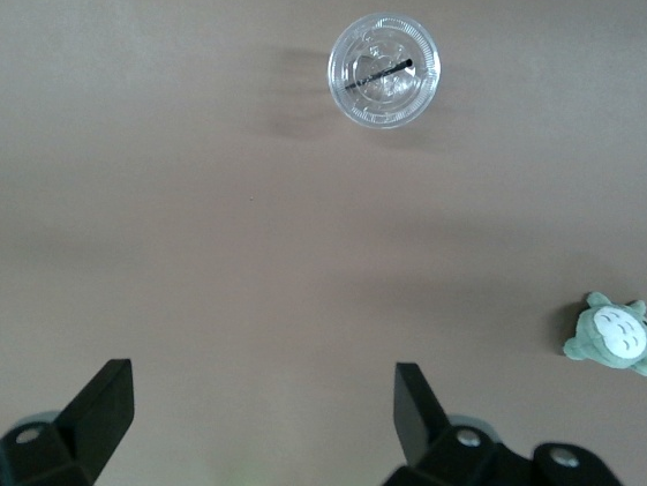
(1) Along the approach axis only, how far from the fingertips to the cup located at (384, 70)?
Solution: 24.0 cm
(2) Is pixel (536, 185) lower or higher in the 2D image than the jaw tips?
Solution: higher
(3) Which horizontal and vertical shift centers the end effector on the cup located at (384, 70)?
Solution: 8.8 cm right, 15.4 cm up
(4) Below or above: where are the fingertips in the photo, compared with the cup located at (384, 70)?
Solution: below
